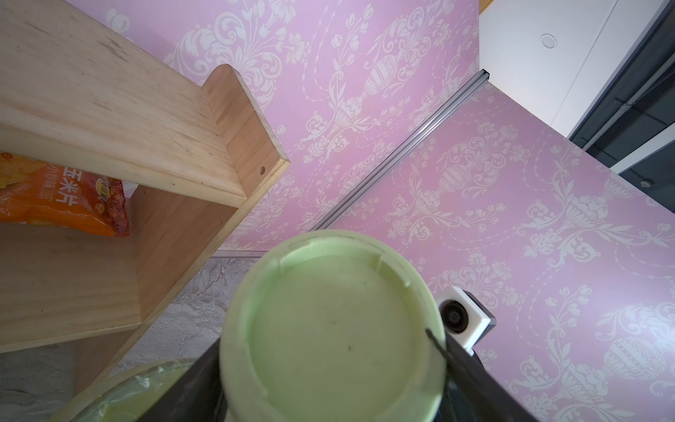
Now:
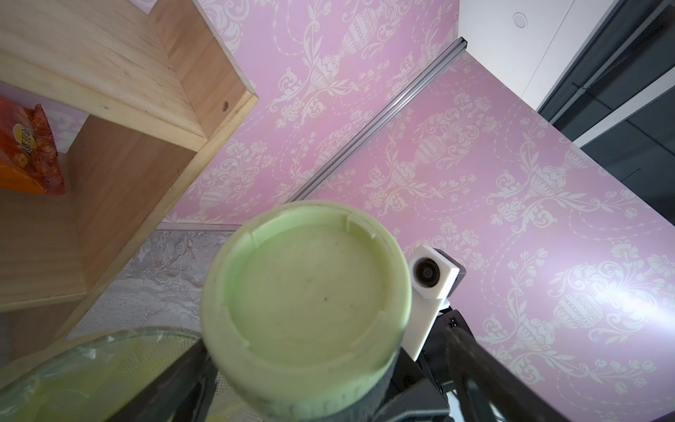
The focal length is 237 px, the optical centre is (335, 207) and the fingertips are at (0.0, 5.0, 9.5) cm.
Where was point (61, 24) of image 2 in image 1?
[145, 120]
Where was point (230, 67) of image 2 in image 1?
[267, 137]
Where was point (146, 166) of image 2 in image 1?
[195, 215]
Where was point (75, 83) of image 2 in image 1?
[154, 170]
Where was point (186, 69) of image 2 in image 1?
[231, 135]
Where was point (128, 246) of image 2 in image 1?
[177, 284]
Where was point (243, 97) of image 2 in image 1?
[277, 163]
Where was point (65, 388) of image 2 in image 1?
[123, 411]
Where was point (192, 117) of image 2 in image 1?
[235, 179]
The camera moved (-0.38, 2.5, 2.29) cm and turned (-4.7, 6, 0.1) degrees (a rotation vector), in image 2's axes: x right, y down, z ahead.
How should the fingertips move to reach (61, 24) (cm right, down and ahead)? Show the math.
Same point in image 1: (145, 120)
Lens distortion: small
With the camera's turn undone = (145, 120) rotated by (4.7, -6, -0.1) degrees = (92, 87)
Disparity in y = 87 − 24 = 63 px
Pixels from centre = 87 − 207 = -120 px
Depth = (focal length × move down − pixels from centre × move ahead) ÷ disparity = (237 × 2.5 − (-120) × 2.29) ÷ 63 = (592.5 − (-274.8)) ÷ 63 = 867.3 ÷ 63 = 13.8 cm
Right of the camera ≈ -16.0 cm
Down from the camera ≈ -10.0 cm
Offset = (right, down, depth) − fingertips = (-16.0, -10.0, 13.8) − (0.0, 5.0, 9.5) = (-16.0, -15.0, 4.3) cm
Would the fingertips close on that exact spot? no
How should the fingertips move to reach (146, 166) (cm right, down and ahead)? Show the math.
Same point in image 1: (195, 215)
Lens distortion: small, but non-square pixels can throw off triangulation
Depth ≈ 22.7 cm
Right of the camera ≈ -18.1 cm
Down from the camera ≈ -3.7 cm
Offset = (right, down, depth) − fingertips = (-18.1, -3.7, 22.7) − (0.0, 5.0, 9.5) = (-18.1, -8.7, 13.2) cm
Would the fingertips close on that exact spot? no
